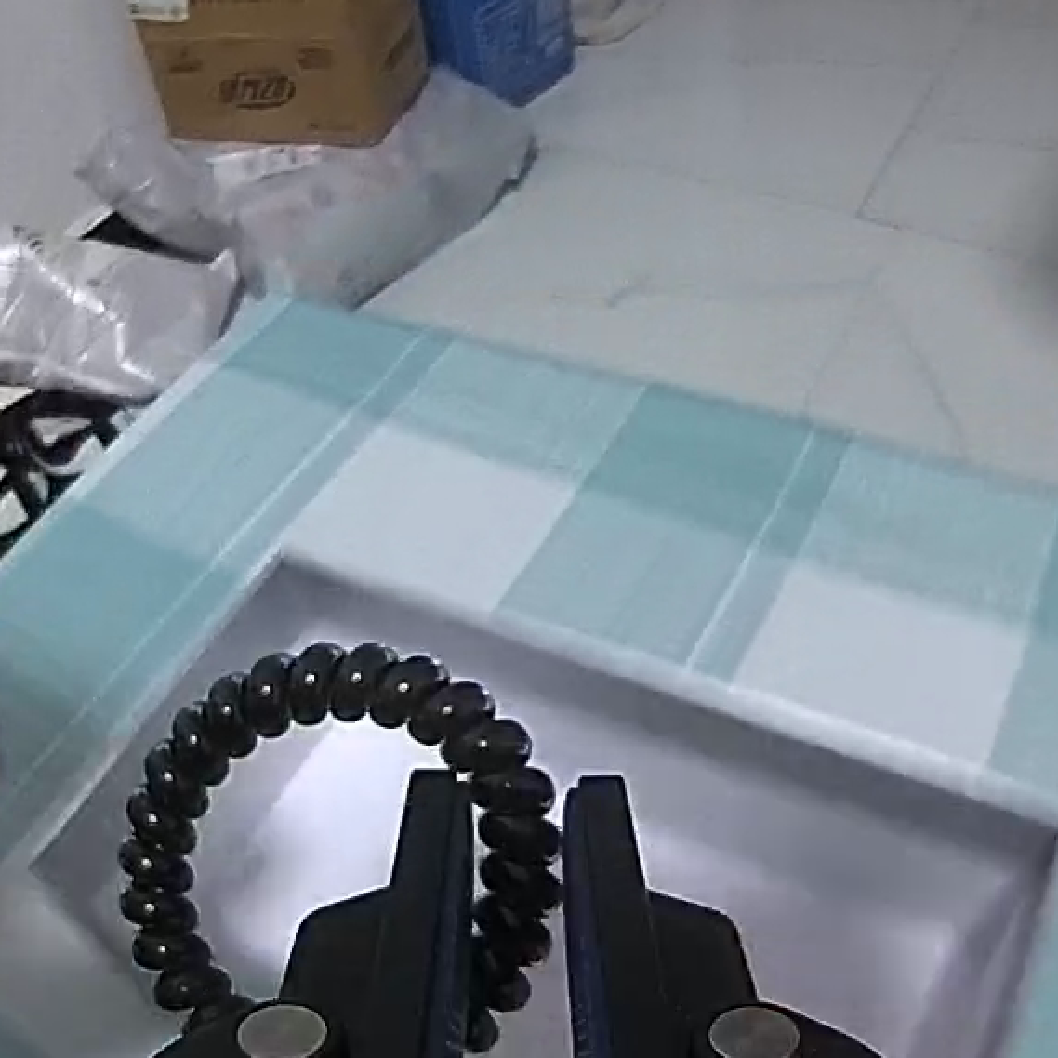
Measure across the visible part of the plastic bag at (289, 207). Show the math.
True span ~ 42.5 cm
Edge pixels: (148, 233), (529, 165)
Span in pixels = sqrt((529 - 148)**2 + (233 - 165)**2) = 387 px
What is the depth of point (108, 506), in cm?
36.3
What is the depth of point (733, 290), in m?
1.115
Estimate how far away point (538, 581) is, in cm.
32.9
